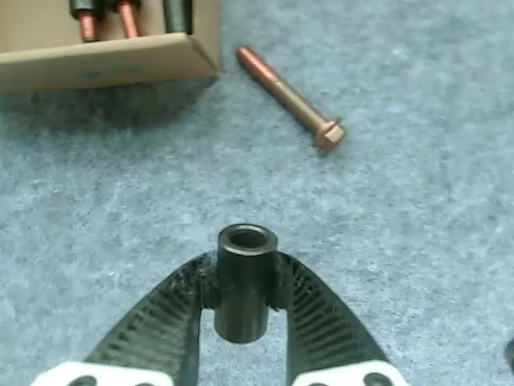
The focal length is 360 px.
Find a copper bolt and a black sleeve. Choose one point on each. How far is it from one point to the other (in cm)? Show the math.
Copper bolt: at (289, 96), depth ~ 19.0 cm
Black sleeve: at (242, 310), depth ~ 11.2 cm
Offset across the image ~ 8.9 cm
Depth offset = 19.0 - 11.2 = 7.8 cm
Straight-line distance = sqrt(offset across the image**2 + depth offset**2) = sqrt(8.9**2 + 7.8**2) = 11.8 cm
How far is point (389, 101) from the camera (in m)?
0.19
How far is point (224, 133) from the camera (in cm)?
20.5
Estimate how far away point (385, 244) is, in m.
0.19
